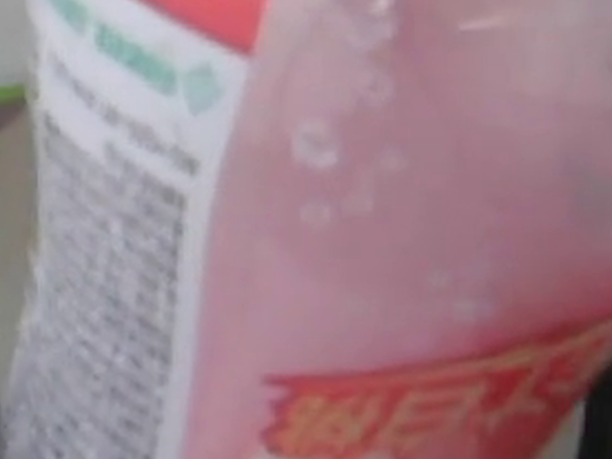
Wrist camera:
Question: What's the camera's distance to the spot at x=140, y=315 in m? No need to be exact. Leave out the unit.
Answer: 0.09

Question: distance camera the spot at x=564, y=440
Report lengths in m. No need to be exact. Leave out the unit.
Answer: 0.16

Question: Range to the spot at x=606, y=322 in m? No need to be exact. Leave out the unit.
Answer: 0.09

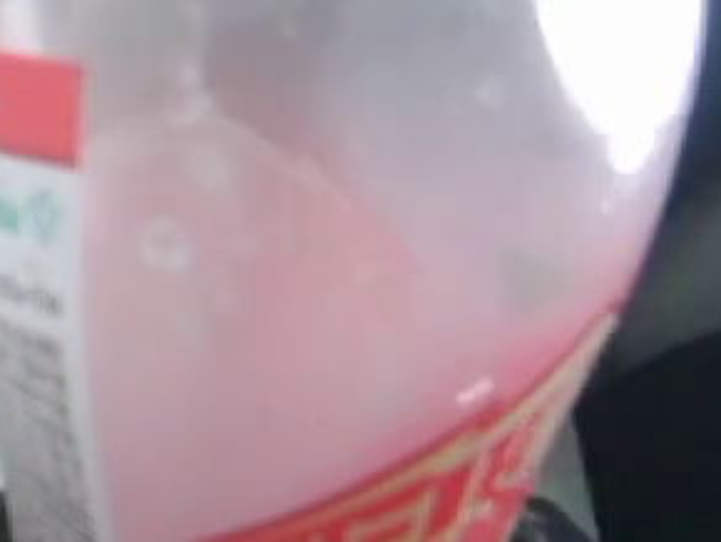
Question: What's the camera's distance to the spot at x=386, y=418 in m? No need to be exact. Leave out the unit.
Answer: 0.08

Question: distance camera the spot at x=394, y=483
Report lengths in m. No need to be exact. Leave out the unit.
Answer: 0.08

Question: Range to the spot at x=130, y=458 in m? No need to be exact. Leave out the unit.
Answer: 0.08

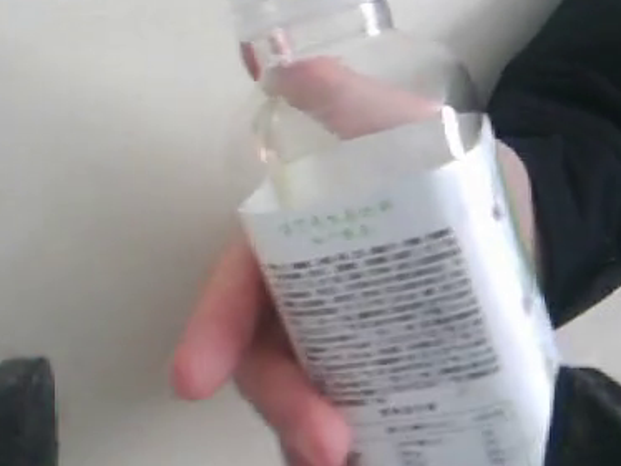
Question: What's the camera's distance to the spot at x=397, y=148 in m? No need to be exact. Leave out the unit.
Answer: 0.17

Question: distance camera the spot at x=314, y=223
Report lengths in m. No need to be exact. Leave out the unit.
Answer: 0.17

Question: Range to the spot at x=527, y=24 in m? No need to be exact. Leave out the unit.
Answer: 0.41

